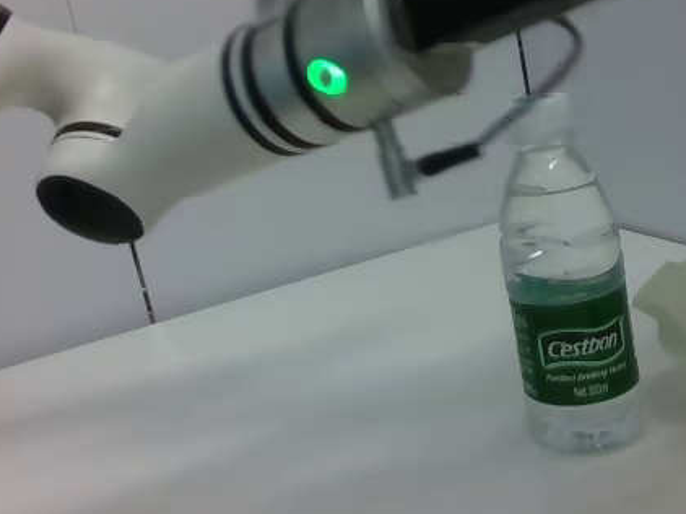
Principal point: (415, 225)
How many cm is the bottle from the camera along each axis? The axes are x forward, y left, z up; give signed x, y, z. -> [47.1, -7.0, -0.9]
